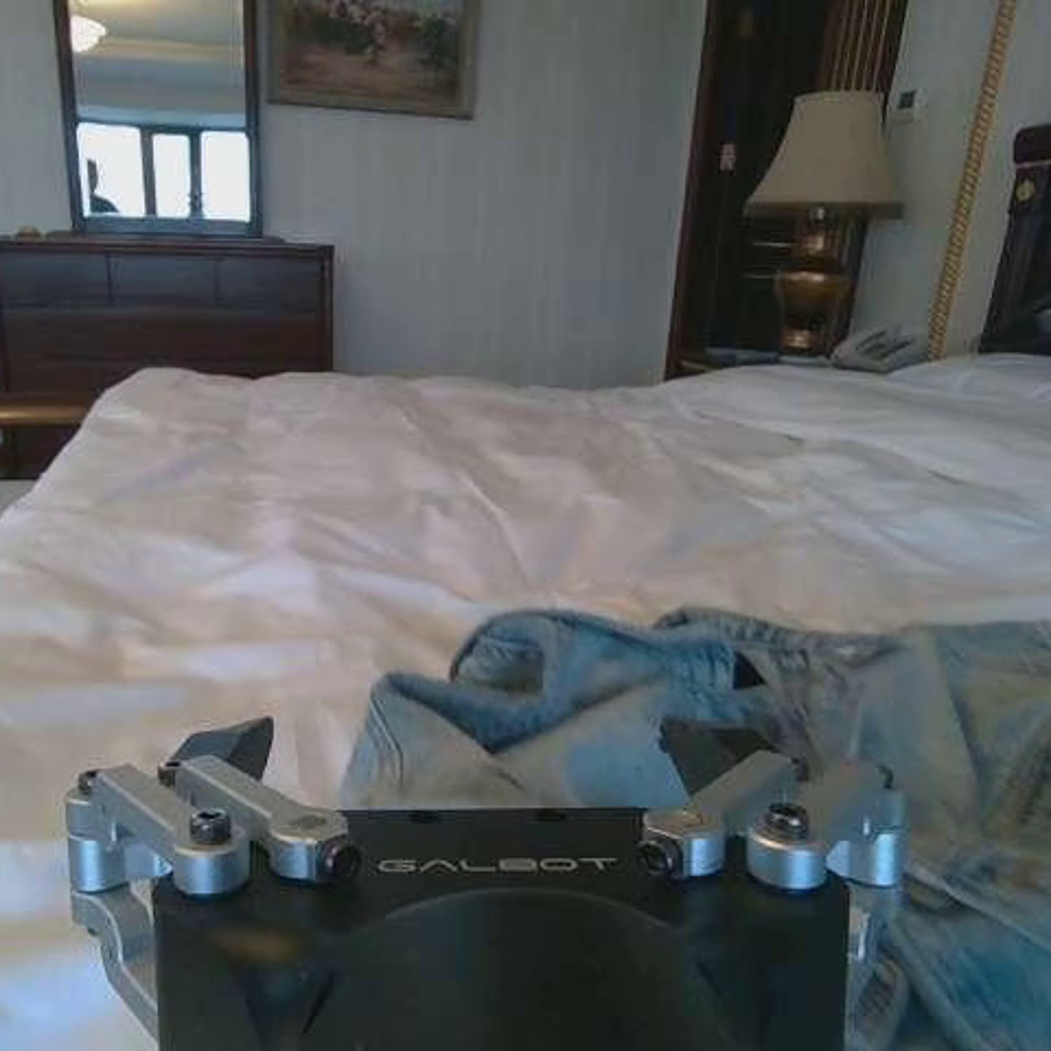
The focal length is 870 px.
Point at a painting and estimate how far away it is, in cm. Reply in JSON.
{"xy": [399, 55], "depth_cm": 326.3}
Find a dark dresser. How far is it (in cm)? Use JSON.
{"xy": [86, 312], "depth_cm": 287.7}
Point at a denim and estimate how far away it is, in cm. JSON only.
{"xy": [992, 721], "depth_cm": 44.4}
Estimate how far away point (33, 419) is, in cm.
159.2
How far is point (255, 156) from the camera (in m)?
3.238
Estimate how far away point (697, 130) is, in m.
3.513
